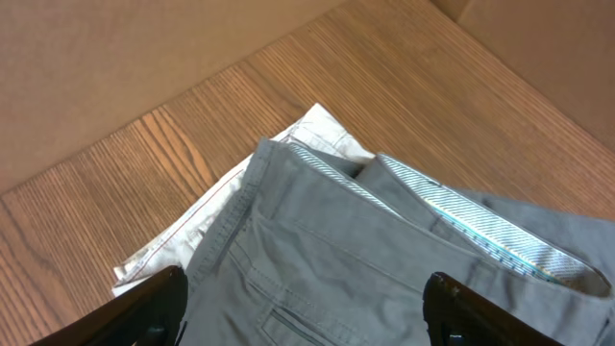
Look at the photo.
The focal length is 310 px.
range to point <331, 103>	37.0 cm.
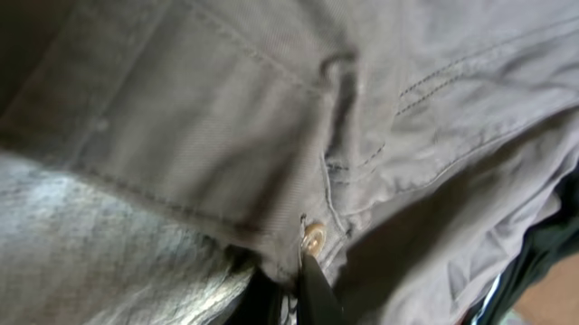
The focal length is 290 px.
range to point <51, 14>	6.7 cm.
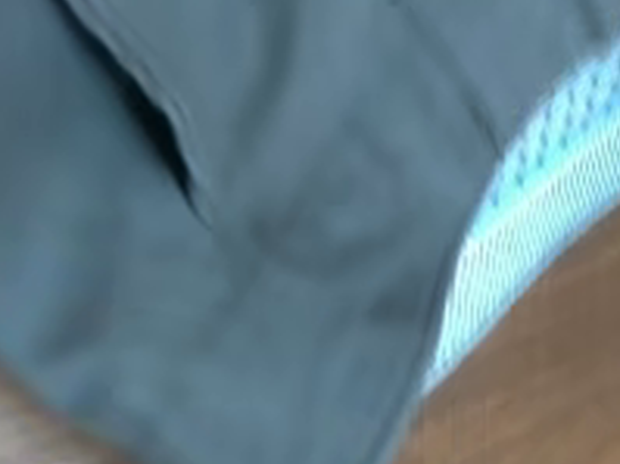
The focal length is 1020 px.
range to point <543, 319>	24.2 cm.
